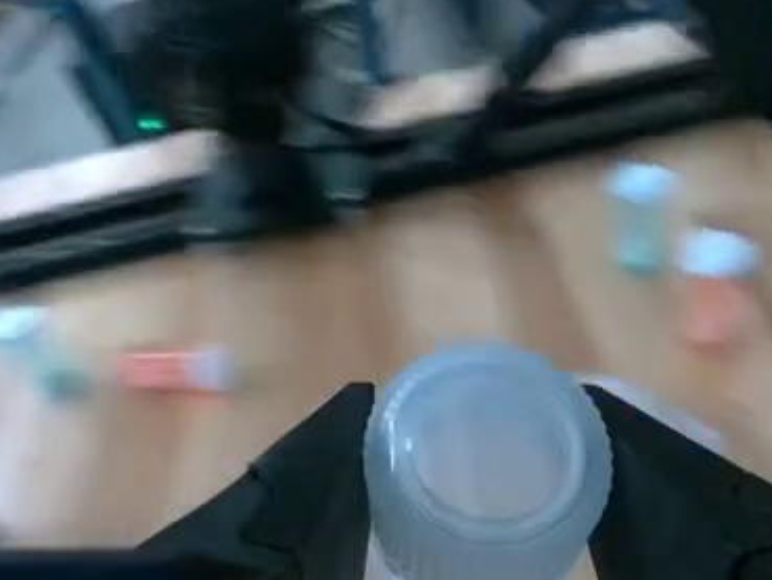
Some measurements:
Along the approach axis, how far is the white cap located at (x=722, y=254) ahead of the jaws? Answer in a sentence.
Depth-wise, along the approach, the white cap located at (x=722, y=254) lies in front of the fingers by 20.4cm.

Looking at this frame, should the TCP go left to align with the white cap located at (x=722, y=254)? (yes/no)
no

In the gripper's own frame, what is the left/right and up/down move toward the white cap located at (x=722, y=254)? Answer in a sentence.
In the gripper's frame, pointing the fingers straight at the white cap located at (x=722, y=254) calls for a shift of 12.7cm to the right and 3.1cm down.

